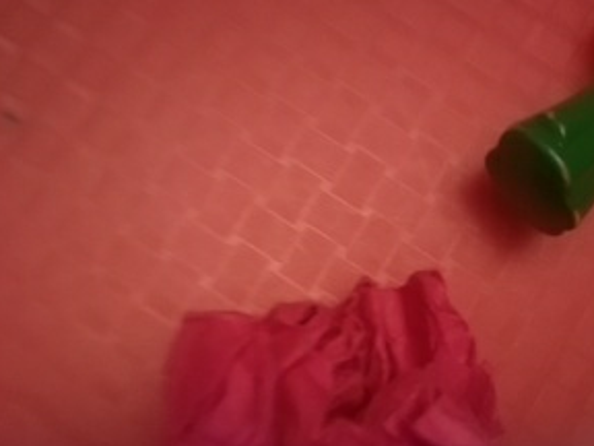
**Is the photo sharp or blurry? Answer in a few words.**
Somewhat blurry.

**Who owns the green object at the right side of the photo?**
Can't tell from the photo.

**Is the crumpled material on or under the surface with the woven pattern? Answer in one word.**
On

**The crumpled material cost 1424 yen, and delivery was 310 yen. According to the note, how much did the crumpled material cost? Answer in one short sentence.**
The crumpled material cost 1424 yen.

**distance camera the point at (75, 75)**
around 12.1 cm

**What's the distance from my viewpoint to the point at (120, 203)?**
around 11.8 cm

